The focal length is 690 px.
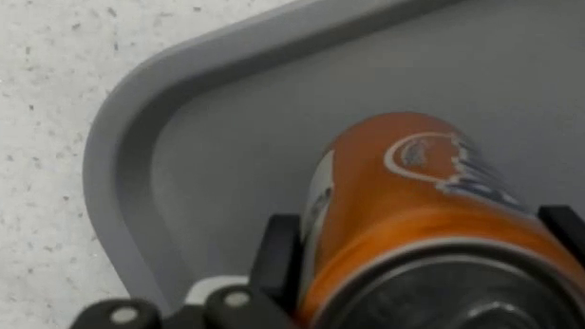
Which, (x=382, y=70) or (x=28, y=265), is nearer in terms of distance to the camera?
(x=382, y=70)

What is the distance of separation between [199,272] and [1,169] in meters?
0.08

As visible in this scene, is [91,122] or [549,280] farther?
[91,122]

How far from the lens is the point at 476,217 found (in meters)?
0.13

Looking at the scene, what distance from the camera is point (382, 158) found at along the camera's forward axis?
16.8 cm

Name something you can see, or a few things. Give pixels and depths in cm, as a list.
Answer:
- orange can (402, 166): 16.0 cm

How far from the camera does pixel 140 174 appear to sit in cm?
24.8

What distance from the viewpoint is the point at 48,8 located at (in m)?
0.23

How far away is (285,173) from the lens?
24.7 centimetres

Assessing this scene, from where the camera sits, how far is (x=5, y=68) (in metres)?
0.24

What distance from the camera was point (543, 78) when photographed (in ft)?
0.74

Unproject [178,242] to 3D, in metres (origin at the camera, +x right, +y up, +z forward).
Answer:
(-0.043, -0.030, 0.262)

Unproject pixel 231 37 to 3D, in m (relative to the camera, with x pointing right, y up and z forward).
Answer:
(-0.019, 0.039, 0.214)

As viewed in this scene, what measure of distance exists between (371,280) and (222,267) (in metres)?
0.14

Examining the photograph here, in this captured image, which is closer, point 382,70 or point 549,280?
point 549,280

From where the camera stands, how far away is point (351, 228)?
13.8cm

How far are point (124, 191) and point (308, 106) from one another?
7.1 cm

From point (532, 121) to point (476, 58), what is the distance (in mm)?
29
